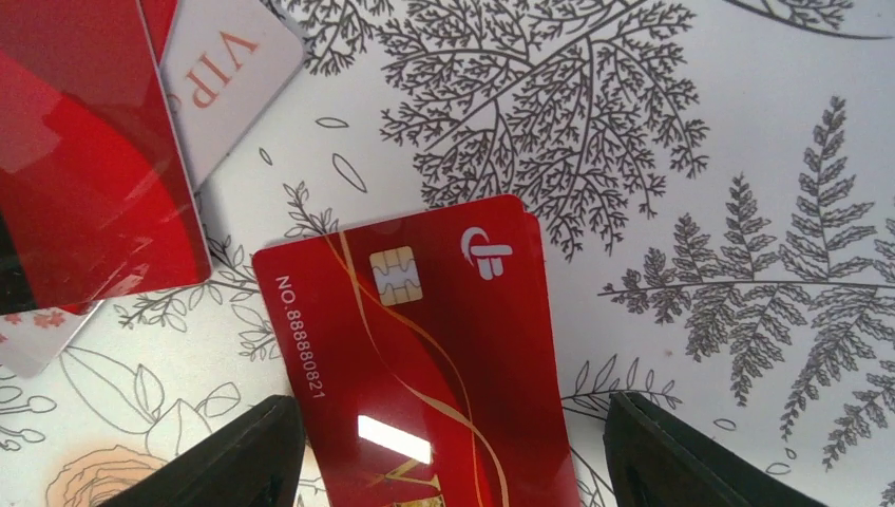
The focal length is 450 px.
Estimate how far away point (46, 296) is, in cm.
8.9
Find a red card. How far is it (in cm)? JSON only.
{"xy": [405, 300], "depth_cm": 9.1}
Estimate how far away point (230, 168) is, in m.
0.087
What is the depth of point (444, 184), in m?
0.086
